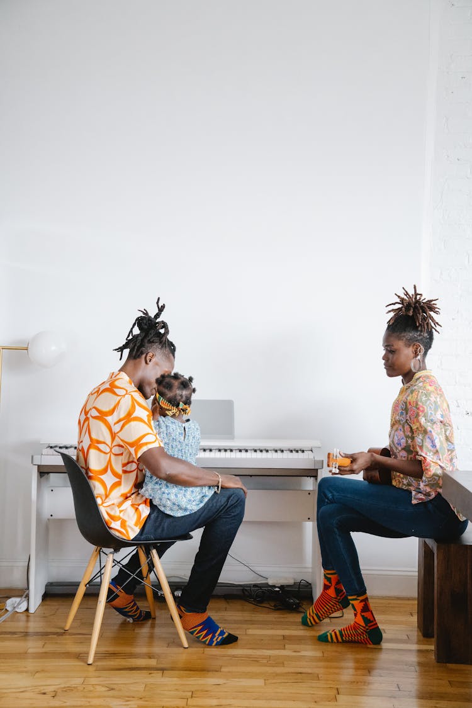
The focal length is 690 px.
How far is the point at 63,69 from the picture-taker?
3.65 m

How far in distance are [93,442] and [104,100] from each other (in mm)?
1998

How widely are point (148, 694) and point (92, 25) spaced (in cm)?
319

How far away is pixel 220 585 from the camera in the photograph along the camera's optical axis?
3461 mm

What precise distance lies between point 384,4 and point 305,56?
47cm

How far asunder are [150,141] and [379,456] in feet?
6.64

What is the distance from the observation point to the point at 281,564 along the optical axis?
3.55m

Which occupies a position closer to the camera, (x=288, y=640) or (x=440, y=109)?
(x=288, y=640)

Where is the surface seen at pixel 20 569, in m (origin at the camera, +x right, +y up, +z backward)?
(-1.10, -1.10, -3.54)

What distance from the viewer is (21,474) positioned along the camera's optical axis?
141 inches

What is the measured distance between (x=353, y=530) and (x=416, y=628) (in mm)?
560

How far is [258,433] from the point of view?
140 inches

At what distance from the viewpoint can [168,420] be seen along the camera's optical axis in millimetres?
2797

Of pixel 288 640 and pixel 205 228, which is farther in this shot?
pixel 205 228

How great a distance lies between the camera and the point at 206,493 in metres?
2.71

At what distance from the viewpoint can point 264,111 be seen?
11.9 feet

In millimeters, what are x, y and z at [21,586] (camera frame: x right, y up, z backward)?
(-1094, -1189, -3537)

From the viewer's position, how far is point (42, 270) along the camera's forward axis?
361cm

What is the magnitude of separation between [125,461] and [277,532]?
4.11 ft

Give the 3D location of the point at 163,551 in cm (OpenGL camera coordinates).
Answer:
(-31, -85, -298)

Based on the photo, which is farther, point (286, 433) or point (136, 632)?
point (286, 433)
